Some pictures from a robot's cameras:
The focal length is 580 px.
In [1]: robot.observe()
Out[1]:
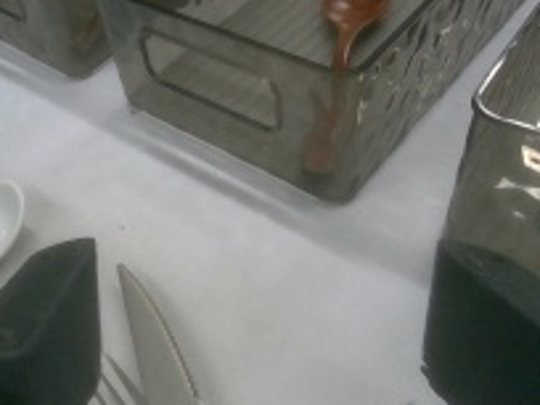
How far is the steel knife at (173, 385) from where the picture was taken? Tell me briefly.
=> It's roughly 20.5 centimeters from the lens.
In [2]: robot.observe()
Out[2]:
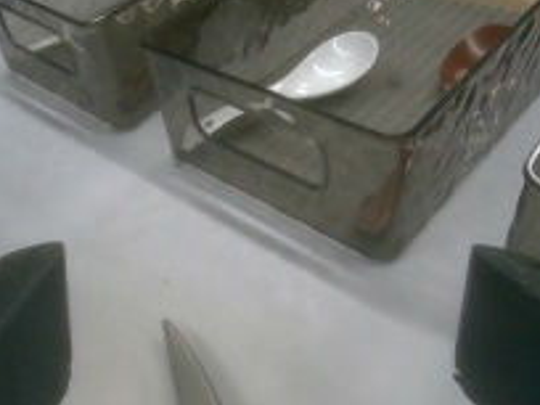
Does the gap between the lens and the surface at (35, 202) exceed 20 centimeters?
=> yes
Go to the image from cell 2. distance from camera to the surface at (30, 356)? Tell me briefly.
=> Around 7.5 centimeters.
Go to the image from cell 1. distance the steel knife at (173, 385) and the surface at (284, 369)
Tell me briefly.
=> Roughly 4.5 centimeters in a straight line.
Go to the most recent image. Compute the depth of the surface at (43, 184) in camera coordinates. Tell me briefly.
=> It's about 34.1 centimeters away.
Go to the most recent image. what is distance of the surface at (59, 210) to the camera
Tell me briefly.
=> I'd estimate 32.3 centimeters.
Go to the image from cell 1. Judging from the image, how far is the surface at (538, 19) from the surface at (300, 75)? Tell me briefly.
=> I'd say 9.9 centimeters.
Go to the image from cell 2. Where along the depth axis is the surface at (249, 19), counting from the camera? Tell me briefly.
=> 35.7 centimeters from the camera.
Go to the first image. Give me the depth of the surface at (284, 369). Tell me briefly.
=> Maybe 22.4 centimeters.
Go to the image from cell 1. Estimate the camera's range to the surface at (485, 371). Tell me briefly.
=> The depth is 8.5 centimeters.
